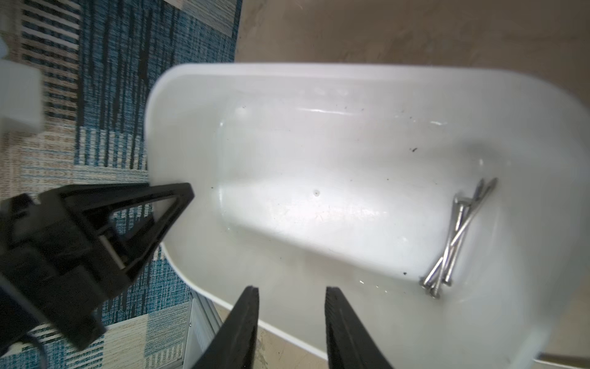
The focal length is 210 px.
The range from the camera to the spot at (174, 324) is 593 mm.
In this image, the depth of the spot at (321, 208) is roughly 189 mm.
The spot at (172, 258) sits 185 mm from the camera.
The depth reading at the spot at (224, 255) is 205 mm.
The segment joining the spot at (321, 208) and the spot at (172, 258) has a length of 141 mm.
